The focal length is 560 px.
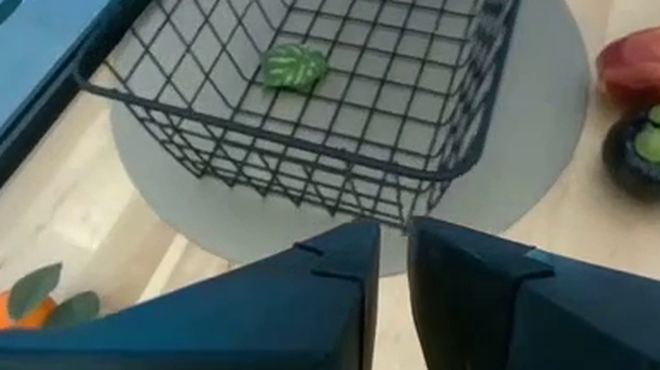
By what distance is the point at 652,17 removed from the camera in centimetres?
43.7

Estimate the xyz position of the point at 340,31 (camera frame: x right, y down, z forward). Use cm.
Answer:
(0.9, -13.1, 46.4)

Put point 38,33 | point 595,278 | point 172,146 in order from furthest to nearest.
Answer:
point 38,33
point 172,146
point 595,278

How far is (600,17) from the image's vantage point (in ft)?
1.448

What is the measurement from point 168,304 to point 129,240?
0.352 metres

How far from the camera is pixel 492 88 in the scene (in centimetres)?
26.0

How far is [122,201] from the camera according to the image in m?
0.399

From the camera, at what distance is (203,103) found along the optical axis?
43.2 centimetres

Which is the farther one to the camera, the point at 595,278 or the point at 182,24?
the point at 182,24

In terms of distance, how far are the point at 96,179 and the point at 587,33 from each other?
397 mm

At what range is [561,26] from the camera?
43.9 cm

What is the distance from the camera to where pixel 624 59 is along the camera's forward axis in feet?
1.192

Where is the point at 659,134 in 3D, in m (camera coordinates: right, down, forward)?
(0.194, -0.030, 0.320)

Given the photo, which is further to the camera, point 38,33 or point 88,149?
point 38,33

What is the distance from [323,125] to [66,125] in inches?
8.07

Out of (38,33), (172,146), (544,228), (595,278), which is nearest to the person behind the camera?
(595,278)

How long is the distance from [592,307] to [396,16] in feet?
1.457

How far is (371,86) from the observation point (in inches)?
16.98

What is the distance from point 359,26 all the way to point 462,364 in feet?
1.374

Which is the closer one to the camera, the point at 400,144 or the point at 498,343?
the point at 498,343

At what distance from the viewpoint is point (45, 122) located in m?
0.437

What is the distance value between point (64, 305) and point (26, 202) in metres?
0.109

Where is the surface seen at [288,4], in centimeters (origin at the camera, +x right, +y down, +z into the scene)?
(-3.7, -16.2, 48.7)
